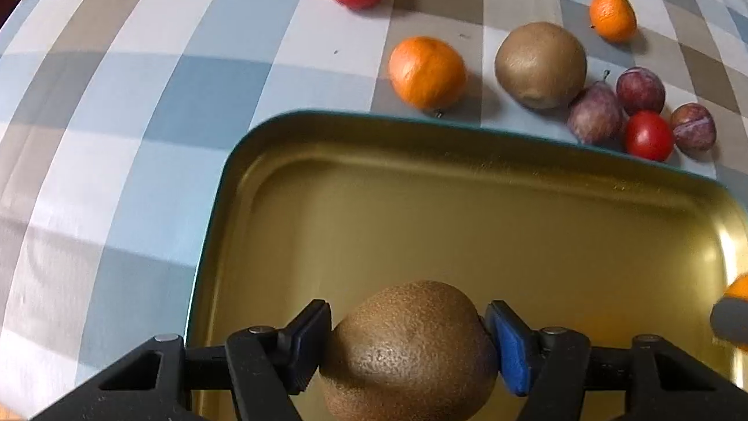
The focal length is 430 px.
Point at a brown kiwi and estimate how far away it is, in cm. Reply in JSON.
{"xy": [412, 358], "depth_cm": 11.5}
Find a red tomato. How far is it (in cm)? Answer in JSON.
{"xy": [647, 135], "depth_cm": 23.7}
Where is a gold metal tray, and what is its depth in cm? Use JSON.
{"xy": [335, 209], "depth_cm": 21.3}
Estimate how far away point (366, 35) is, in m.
0.262
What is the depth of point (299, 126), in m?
0.203
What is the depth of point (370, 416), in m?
0.113
